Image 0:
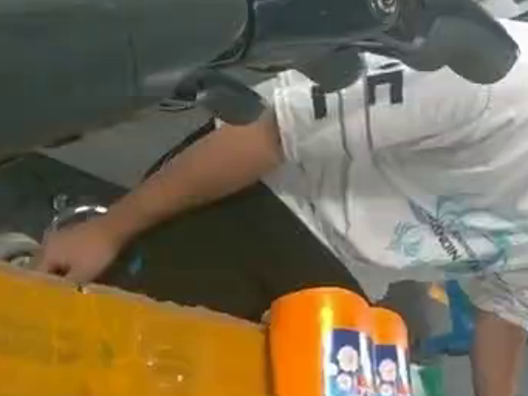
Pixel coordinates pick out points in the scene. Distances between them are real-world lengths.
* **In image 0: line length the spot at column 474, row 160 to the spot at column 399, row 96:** 0.103 metres
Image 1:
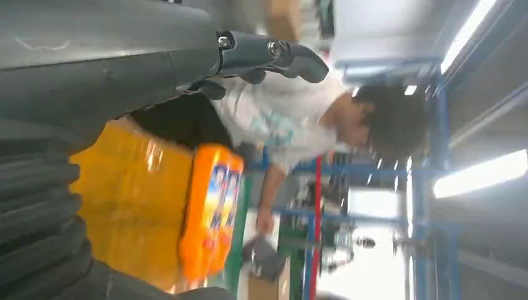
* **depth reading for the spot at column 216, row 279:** 0.734 metres
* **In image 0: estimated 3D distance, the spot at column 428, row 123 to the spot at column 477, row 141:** 0.056 metres
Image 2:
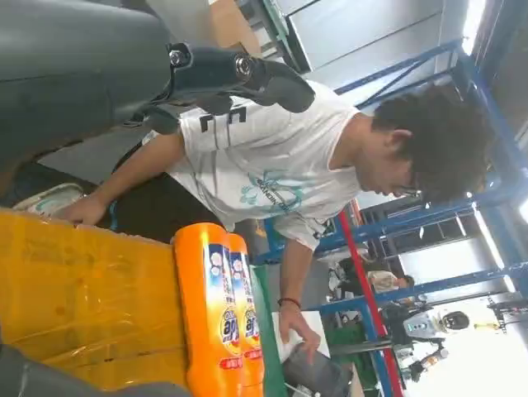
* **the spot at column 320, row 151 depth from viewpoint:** 0.708 metres
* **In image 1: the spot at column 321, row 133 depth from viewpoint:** 0.827 metres
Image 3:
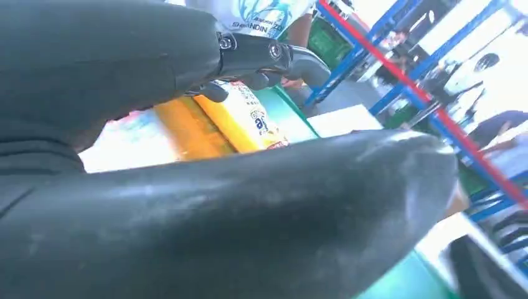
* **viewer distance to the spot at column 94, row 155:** 0.276 metres
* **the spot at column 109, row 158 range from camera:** 0.282 metres
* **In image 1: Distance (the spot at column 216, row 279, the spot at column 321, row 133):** 0.522 metres
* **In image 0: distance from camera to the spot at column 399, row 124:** 0.650 metres
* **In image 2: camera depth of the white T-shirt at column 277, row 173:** 0.750 metres
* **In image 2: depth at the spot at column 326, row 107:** 0.691 metres
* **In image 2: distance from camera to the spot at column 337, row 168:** 0.736 metres
